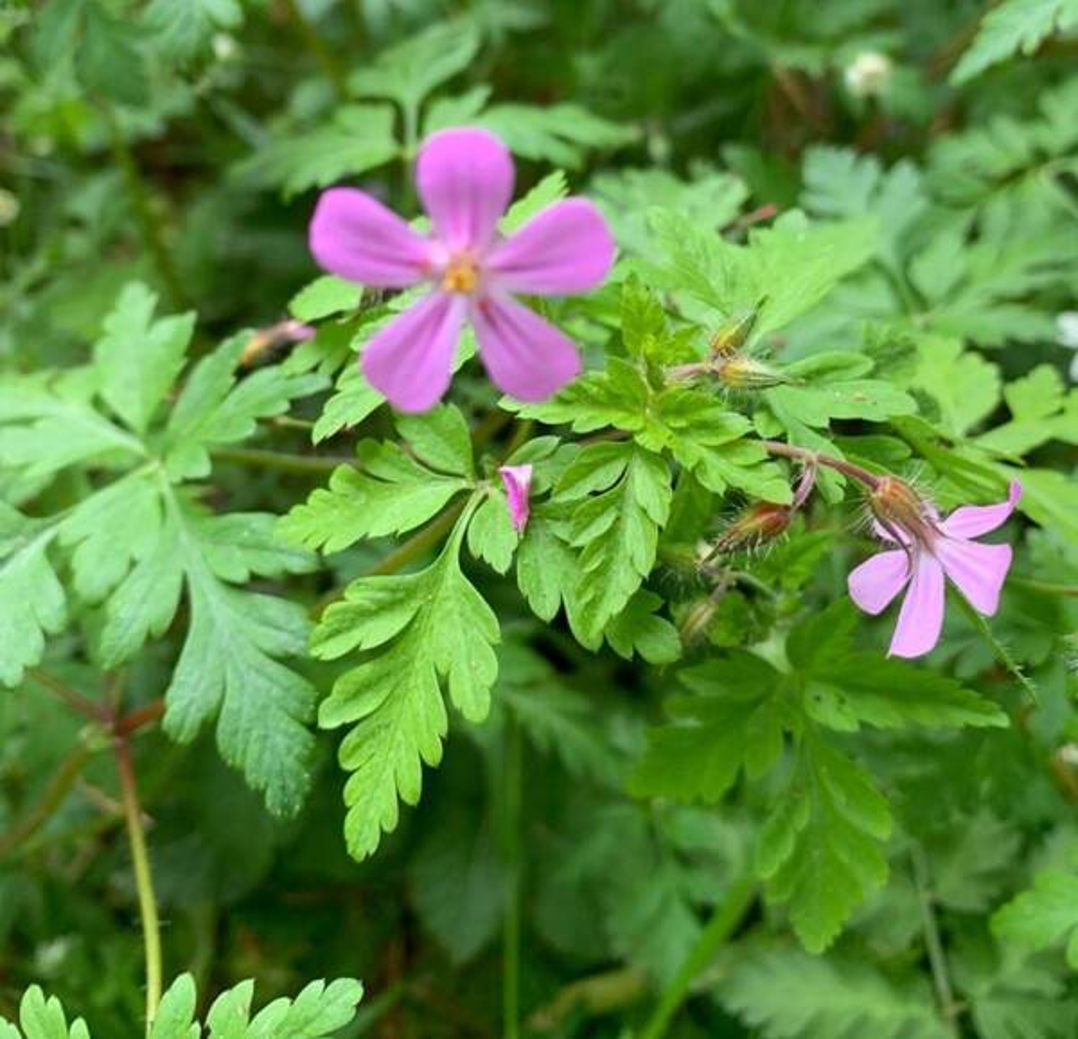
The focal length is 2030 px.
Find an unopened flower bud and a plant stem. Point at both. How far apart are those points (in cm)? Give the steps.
Unopened flower bud: pixel (755, 527), depth ≈ 13.0 cm
Plant stem: pixel (142, 879), depth ≈ 15.1 cm
Gap across the image ≈ 5.1 cm
Depth gap = 15.1 - 13.0 = 2.1 cm
Straight-line distance = √(gap across the image² + depth gap²) = √(5.1² + 2.1²) = 5.5 cm
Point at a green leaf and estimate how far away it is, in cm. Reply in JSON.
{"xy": [405, 682], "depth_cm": 13.4}
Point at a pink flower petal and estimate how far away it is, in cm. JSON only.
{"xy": [556, 252], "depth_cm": 11.5}
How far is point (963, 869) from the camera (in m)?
0.168
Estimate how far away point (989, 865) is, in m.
0.167
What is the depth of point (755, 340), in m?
0.137
